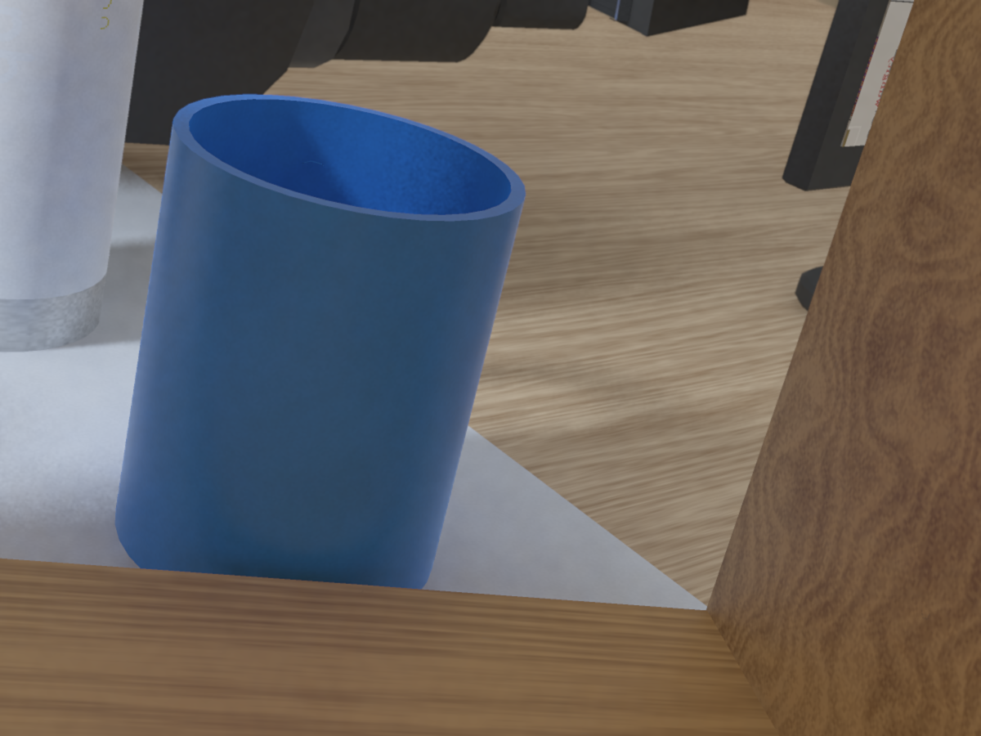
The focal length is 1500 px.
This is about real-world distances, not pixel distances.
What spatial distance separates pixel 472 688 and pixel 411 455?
0.049 m

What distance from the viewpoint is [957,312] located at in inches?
9.69

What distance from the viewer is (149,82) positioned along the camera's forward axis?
451mm

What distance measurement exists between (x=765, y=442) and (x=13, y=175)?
0.633ft

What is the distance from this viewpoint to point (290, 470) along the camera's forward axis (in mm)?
292

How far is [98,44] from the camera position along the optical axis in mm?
365

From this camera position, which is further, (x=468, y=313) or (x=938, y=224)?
(x=468, y=313)

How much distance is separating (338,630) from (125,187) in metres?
0.275

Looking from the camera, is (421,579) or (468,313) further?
(421,579)

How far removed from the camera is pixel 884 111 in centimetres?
27.5

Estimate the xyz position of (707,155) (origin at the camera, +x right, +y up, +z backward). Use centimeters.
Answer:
(10.8, 10.5, -74.7)

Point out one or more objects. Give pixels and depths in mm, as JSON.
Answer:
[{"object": "mug", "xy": [311, 341], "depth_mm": 281}]

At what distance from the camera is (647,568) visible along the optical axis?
1.188 feet

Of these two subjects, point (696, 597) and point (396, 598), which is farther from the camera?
point (696, 597)

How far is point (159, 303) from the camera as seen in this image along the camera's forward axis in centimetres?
29.7

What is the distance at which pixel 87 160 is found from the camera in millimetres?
378

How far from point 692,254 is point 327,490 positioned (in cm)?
32.8

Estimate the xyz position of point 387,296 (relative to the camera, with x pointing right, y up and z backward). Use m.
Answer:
(-0.019, 0.013, -0.280)
